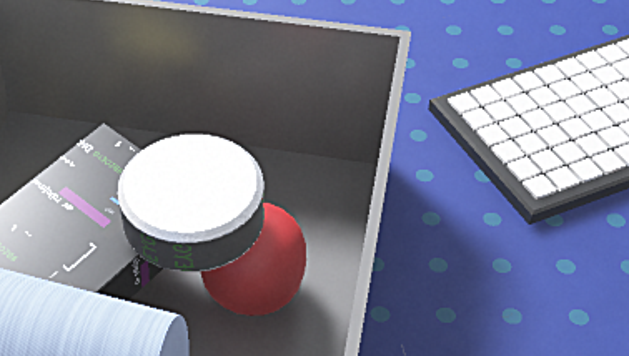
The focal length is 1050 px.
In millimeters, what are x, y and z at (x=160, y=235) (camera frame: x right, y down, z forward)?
(-85, 32, 580)

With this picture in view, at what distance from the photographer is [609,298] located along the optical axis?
28.04 inches

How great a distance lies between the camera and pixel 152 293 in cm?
68.6

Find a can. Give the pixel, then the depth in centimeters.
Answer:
(192, 203), 59.3 centimeters

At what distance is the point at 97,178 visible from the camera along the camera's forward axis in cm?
64.9

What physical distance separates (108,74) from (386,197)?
21.9 centimetres

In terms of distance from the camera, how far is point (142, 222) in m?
0.584

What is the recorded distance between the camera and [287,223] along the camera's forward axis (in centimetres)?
64.9

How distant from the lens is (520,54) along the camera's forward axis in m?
0.883

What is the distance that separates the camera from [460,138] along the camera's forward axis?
798 mm

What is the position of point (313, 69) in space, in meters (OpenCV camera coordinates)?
(-0.001, -0.074, 0.727)

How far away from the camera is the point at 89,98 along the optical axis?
2.555 ft
